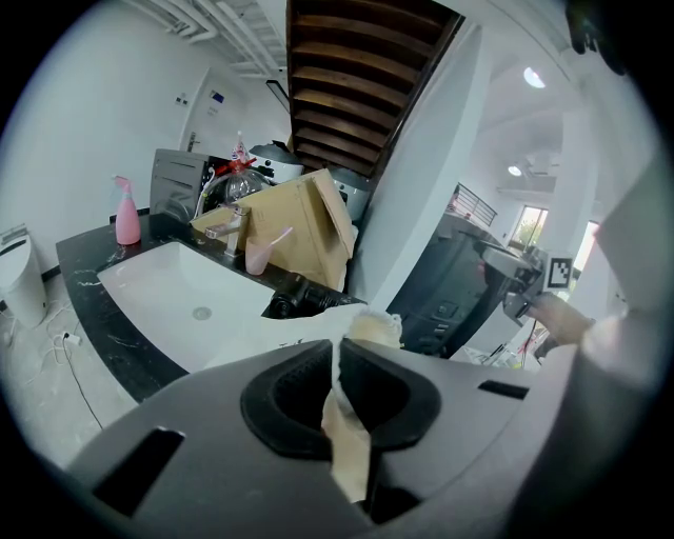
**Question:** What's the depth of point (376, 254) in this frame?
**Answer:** Approx. 105.6 centimetres

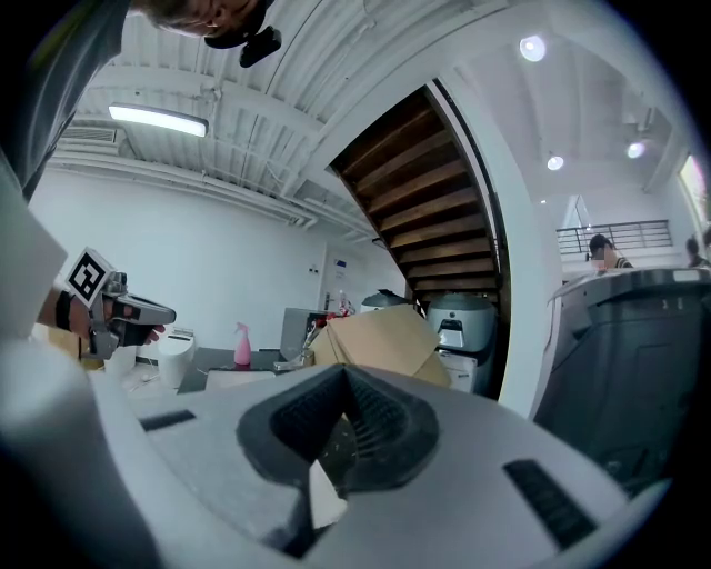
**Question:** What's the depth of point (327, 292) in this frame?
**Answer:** Approx. 315.2 centimetres

